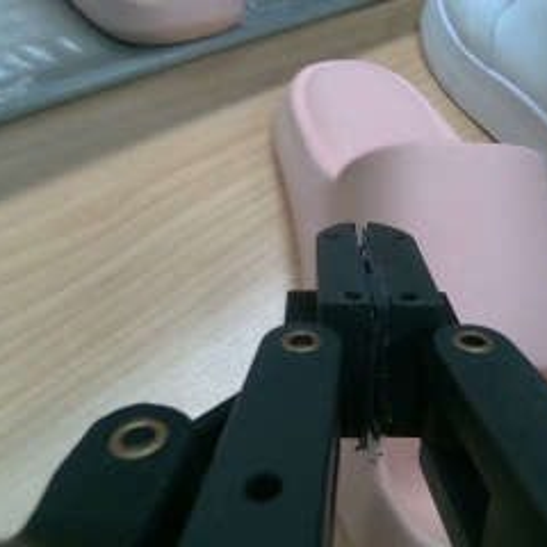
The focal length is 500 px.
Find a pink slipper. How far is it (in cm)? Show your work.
Position in the image: (149, 26)
Edge pixels: (94, 22), (235, 22)
Size in pixels = 235 - 94 = 141 px
Actual size ~ 7.8 cm
Distance from the camera = focal length * actual size / size in pixels = 500 * 7.8 / 141 = 27.7 cm
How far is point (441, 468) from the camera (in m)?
0.076
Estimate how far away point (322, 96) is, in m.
0.246
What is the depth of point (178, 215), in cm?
22.0
